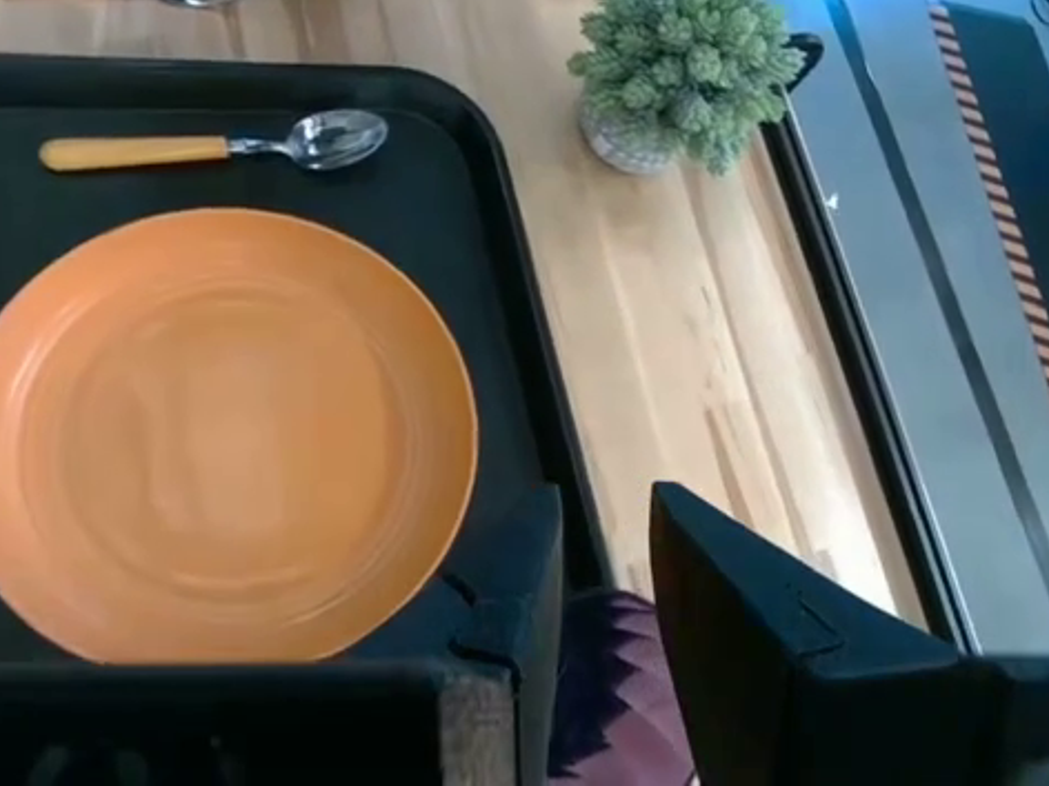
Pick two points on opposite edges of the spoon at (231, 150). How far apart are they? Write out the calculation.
Actual size: about 19.2 cm
Edge pixels: (51, 169), (384, 134)
Size in the image = sqrt((384 - 51)^2 + (169 - 134)^2) = 335 px
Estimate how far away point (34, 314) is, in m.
0.356
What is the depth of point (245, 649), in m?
0.350
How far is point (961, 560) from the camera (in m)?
1.665
